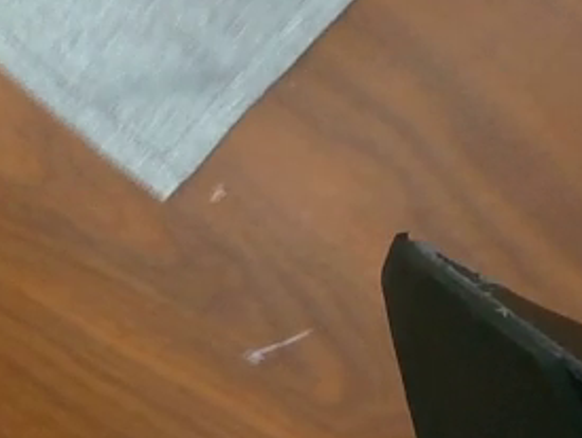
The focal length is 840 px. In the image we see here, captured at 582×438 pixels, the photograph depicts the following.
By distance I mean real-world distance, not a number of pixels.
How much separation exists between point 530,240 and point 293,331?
0.08 meters

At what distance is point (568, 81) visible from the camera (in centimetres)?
25.0

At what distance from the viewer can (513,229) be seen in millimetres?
273

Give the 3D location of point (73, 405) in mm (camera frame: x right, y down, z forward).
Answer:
(-82, 70, 312)

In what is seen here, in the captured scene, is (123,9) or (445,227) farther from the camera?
(445,227)

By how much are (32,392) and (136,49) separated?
0.14 meters

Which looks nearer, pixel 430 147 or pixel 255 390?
pixel 430 147

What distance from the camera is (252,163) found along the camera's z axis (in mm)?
264

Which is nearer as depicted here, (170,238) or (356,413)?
(170,238)

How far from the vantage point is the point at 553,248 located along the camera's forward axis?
276 mm

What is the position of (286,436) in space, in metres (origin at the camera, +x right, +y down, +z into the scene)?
(-0.003, 0.079, 0.315)

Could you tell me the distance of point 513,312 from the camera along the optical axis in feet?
0.37

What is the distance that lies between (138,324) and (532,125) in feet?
0.47

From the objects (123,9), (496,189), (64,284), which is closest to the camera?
(123,9)

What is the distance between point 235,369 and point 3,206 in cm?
10.0

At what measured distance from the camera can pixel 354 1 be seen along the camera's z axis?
240 millimetres

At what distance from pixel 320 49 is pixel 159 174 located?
0.07m

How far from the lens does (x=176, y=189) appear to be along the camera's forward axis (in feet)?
0.88

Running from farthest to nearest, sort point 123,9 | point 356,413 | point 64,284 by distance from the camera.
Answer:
point 356,413
point 64,284
point 123,9

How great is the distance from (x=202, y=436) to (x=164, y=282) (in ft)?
0.22

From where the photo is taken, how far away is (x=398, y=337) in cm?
14.7

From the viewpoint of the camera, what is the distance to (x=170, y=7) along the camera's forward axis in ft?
0.79

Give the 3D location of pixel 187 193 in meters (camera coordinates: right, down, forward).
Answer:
(-0.034, -0.008, 0.269)
